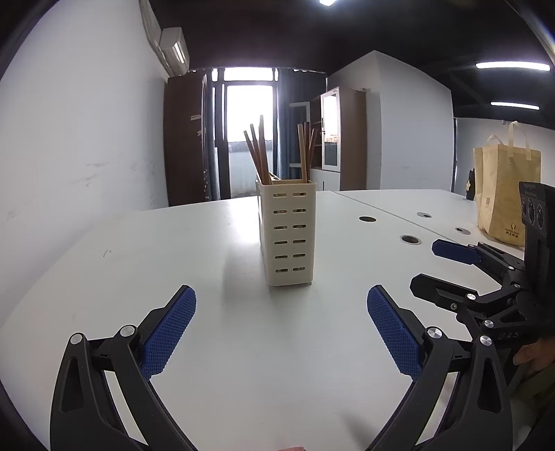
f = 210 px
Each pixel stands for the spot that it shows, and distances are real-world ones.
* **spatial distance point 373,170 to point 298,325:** 95.9 inches.
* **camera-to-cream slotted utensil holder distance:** 11.6 inches.
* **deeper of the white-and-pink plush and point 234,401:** Not in the image.
